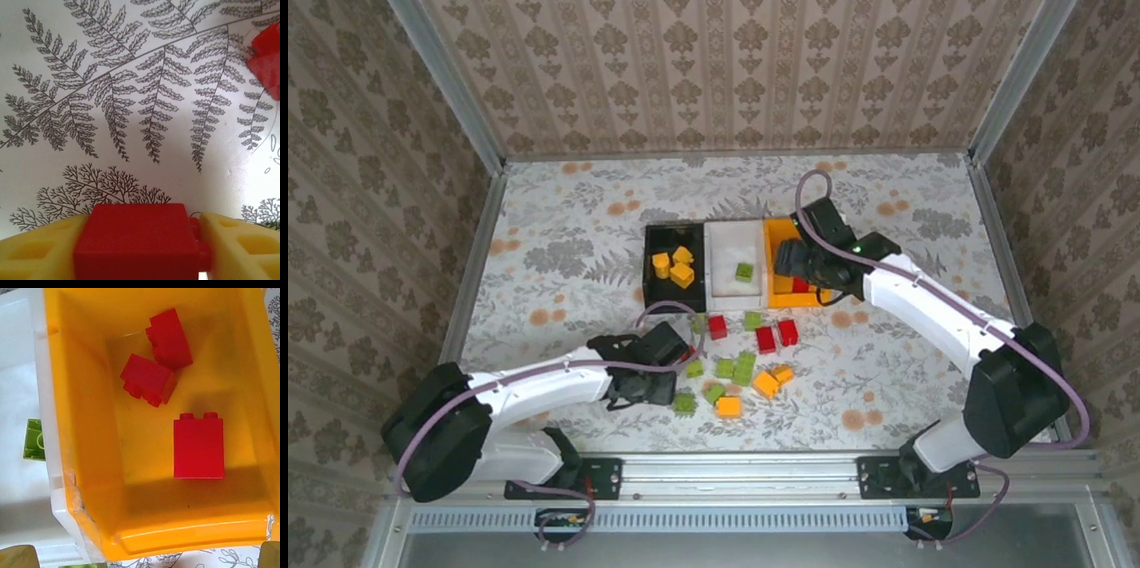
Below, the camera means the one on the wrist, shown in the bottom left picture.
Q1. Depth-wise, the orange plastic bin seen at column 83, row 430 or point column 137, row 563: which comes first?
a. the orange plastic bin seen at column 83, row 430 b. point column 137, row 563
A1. a.

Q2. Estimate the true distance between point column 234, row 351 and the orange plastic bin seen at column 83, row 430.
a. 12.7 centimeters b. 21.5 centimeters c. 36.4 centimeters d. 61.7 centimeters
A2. a.

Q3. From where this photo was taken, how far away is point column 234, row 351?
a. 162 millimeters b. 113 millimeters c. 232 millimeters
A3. c.

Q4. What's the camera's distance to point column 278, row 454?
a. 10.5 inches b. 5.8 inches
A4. b.

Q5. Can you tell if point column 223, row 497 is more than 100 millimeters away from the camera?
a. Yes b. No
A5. a.

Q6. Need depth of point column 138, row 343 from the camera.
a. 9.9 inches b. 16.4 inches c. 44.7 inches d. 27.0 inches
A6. a.

